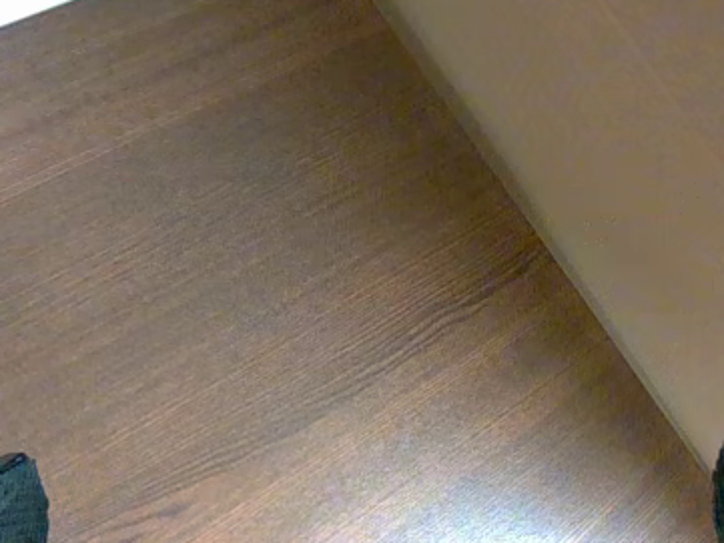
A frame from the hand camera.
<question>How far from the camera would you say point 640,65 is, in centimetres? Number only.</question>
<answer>44</answer>
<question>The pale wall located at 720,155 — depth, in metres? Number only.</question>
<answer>0.43</answer>
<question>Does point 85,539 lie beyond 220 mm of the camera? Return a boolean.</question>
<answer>true</answer>
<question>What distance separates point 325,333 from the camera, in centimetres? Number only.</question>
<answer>53</answer>
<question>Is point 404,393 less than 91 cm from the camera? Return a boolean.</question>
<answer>true</answer>
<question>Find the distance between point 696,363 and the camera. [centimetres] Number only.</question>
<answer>53</answer>
